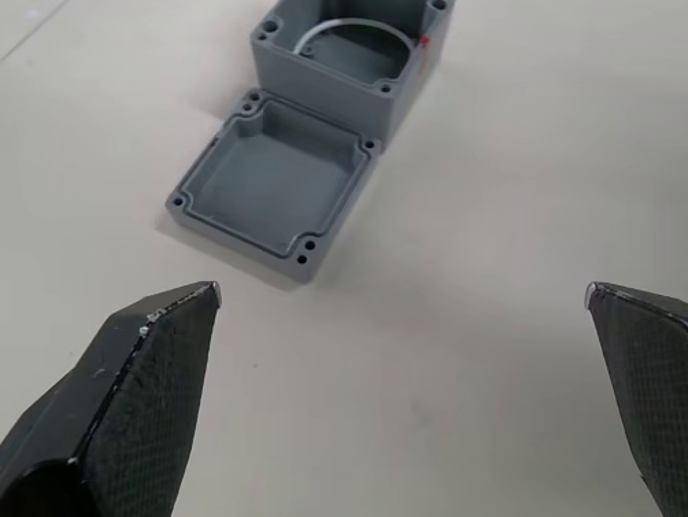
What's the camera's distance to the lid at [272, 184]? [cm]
~25.8 centimeters
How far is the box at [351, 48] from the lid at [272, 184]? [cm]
~9.2 centimeters
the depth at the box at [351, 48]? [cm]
~28.9 centimeters
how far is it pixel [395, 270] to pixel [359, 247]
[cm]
~2.0 centimeters
